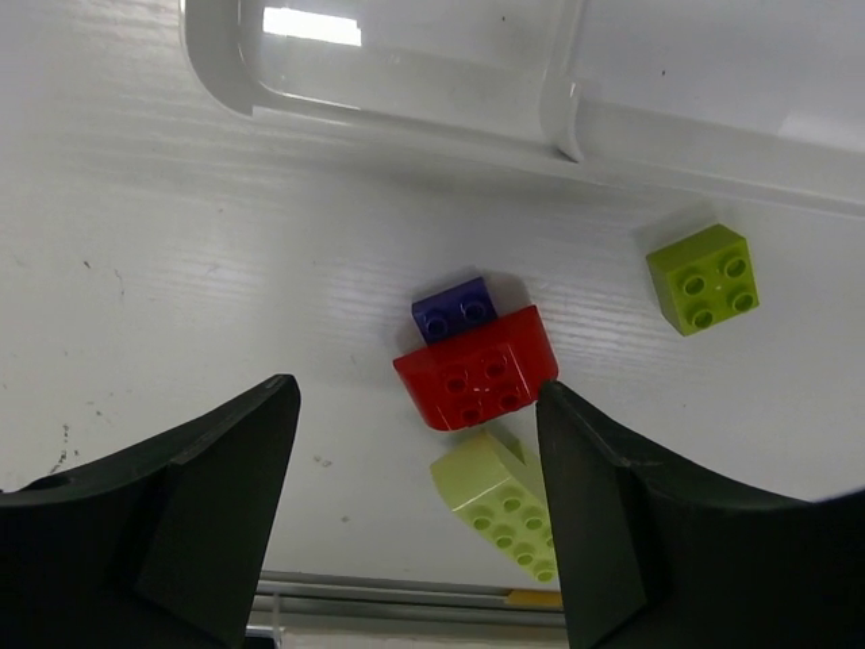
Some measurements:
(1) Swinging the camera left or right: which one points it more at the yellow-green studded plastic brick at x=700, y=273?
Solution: Right.
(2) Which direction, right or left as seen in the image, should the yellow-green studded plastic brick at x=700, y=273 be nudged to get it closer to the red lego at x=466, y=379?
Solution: Left.
